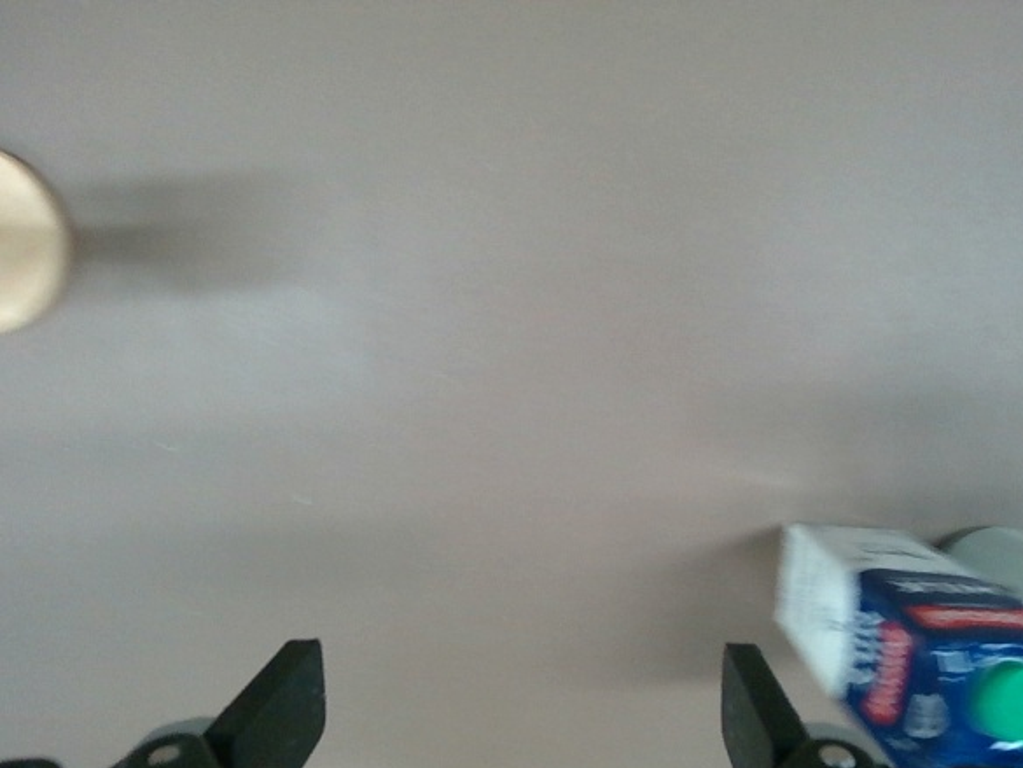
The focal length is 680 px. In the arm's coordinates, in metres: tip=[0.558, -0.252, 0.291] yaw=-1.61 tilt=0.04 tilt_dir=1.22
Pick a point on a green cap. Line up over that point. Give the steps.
Green cap: at (1020, 700)
Going straight down, the gripper lands at: (567, 485)
Gap right in the picture ≈ 0.183 m
Gap up in the picture ≈ -0.055 m
Picture right, in the arm's axes = (cos(yaw), sin(yaw)) = (cos(-1.61), sin(-1.61)) = (-0.039, -0.999)
Picture up, in the arm's axes = (-sin(yaw), cos(yaw)) = (0.999, -0.039)
Move = gap right · picture right + gap up · picture up = 0.183 · (-0.039, -0.999) + (-0.055) · (0.999, -0.039) = (-0.062, -0.181) m
Target = tip + move = (0.558, -0.252) + (-0.062, -0.181) = (0.496, -0.433) m
Length of the move = √((-0.062)² + (-0.181)²) = 0.191 m
Lined up to begin with (within 0.02 m)? 0.191 ≥ 0.02, so no
